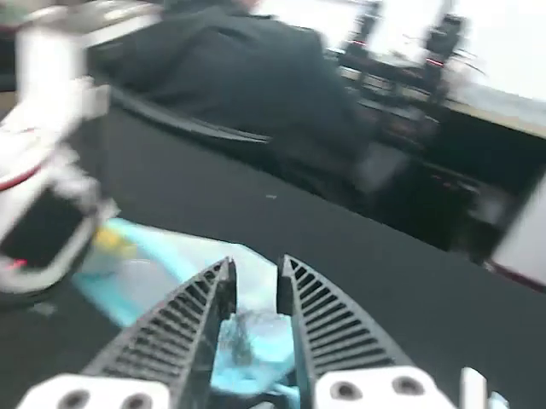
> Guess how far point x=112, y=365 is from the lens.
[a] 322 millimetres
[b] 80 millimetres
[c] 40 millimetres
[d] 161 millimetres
[b]
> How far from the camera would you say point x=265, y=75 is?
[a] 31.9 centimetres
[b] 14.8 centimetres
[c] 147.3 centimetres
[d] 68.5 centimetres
[d]
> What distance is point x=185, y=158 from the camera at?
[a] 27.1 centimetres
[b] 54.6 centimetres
[b]
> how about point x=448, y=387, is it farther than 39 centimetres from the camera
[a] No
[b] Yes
[a]
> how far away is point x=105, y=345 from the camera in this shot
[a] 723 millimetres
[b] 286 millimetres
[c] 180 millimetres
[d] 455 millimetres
[b]
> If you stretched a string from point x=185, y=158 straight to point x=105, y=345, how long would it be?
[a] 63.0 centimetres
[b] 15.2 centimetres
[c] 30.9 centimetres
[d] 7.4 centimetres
[c]
